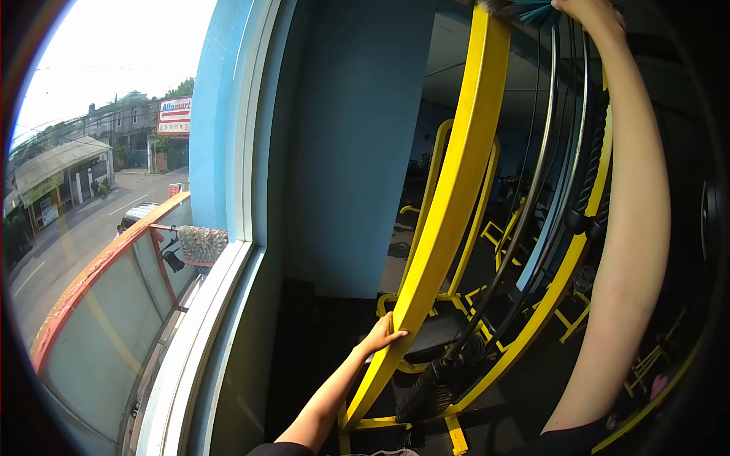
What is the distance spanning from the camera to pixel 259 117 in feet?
3.10

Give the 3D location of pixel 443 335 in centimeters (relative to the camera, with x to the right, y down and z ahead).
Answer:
(49.8, 71.4, 128.7)

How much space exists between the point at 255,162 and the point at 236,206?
0.26 metres

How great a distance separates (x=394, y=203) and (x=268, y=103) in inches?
48.53

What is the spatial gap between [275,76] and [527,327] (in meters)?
1.57

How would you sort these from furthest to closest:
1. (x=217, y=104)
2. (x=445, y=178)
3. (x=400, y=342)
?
(x=217, y=104)
(x=400, y=342)
(x=445, y=178)

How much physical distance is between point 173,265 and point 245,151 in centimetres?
107.2

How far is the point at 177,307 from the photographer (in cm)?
141.6

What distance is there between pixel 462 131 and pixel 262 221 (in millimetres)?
1096

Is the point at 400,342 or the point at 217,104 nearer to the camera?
the point at 400,342

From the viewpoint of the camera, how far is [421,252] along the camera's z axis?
0.47 meters

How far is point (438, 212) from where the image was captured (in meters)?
0.42

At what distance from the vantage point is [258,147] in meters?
1.01

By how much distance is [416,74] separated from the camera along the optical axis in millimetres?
1390

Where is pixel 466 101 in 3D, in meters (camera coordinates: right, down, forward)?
(0.181, -0.211, 0.345)

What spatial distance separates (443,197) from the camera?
0.41 meters

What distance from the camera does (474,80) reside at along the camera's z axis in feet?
1.04

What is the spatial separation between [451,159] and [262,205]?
1011 millimetres

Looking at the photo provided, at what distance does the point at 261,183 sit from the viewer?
43.26 inches

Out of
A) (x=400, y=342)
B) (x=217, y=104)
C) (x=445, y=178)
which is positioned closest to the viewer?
(x=445, y=178)

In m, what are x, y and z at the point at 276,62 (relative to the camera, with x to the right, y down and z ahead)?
(-0.413, -0.755, 0.872)

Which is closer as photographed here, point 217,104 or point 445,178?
point 445,178
